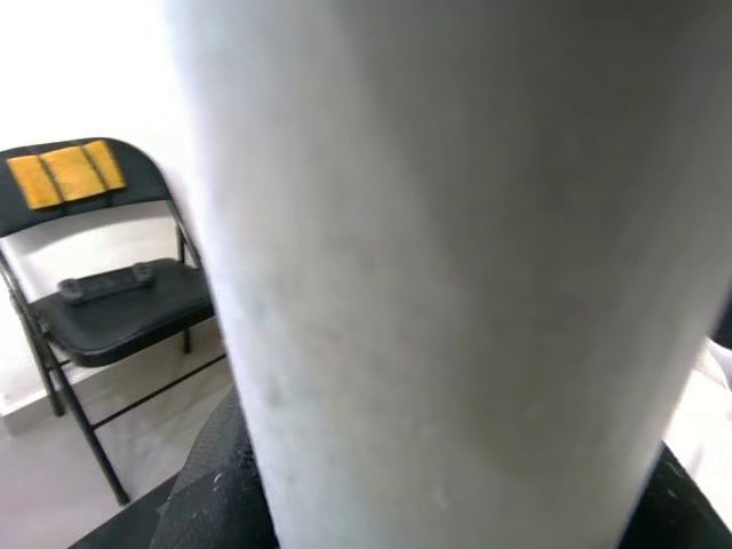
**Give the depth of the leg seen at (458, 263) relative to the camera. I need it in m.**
0.047m.

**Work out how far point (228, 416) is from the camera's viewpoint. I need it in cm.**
7.0cm.

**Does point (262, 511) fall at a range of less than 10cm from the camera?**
Yes.

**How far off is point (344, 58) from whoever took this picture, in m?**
0.042m.

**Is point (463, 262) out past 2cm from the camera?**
Yes.

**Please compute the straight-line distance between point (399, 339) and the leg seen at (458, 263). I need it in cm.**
1.1cm.

